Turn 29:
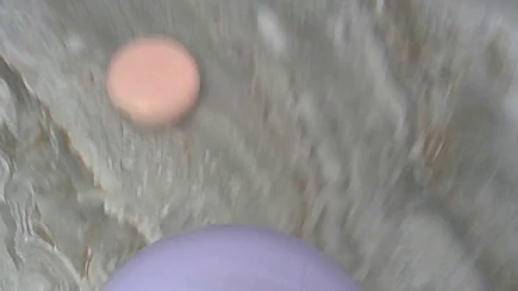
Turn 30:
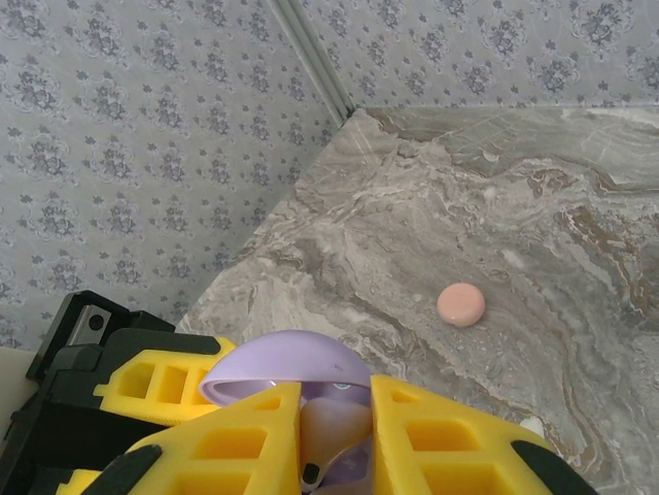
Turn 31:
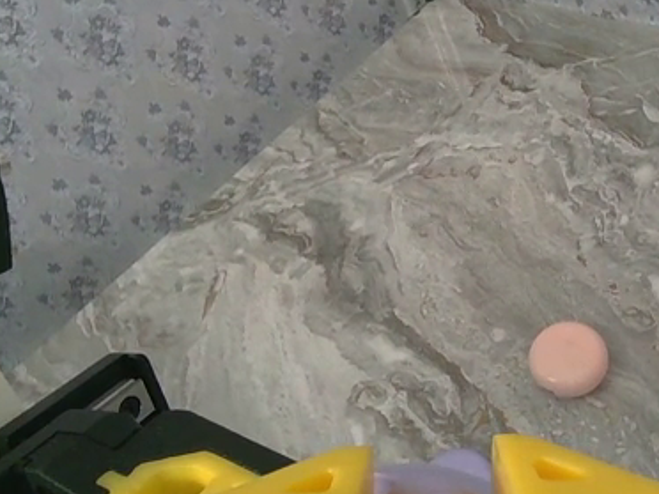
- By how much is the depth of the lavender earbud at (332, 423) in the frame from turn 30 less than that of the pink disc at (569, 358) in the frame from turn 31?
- 33.9 cm
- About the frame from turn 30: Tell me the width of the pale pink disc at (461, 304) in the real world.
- 4.9 cm
